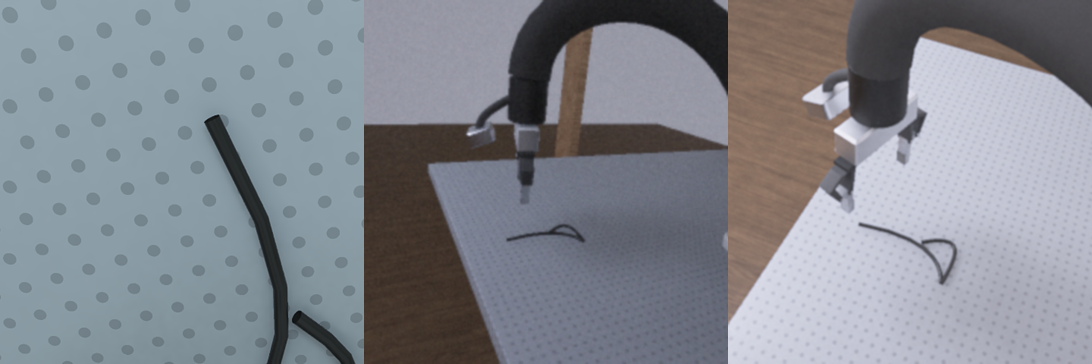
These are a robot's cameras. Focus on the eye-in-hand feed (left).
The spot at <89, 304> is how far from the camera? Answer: 21.9 cm.
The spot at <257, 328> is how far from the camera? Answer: 21.6 cm.
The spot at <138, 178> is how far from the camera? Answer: 19.6 cm.
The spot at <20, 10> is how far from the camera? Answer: 17.8 cm.
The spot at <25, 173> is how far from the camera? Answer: 19.9 cm.
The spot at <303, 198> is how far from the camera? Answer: 19.3 cm.
